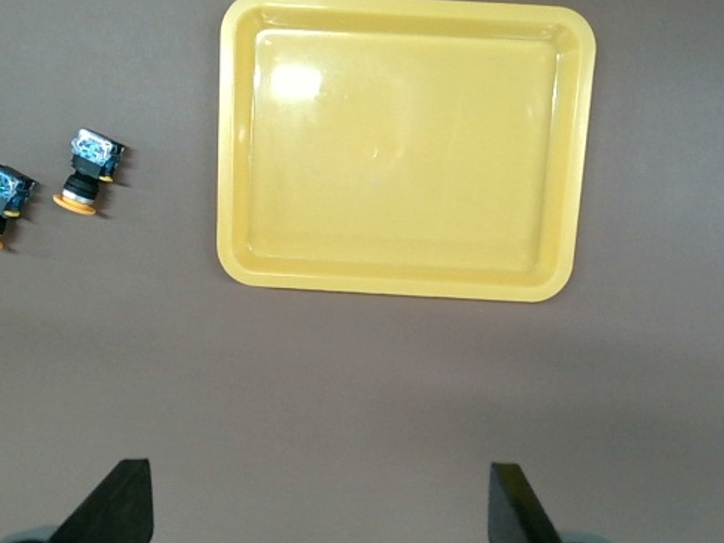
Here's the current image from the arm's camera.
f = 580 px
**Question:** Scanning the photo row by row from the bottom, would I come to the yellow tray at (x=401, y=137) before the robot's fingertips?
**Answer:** No.

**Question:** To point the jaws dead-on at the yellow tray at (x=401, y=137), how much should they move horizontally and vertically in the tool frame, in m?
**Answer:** It's 0.050m to the right and 0.138m up in the gripper's frame.

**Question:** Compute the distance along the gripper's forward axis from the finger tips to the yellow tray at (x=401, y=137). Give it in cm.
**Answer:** Around 40.5cm to go.

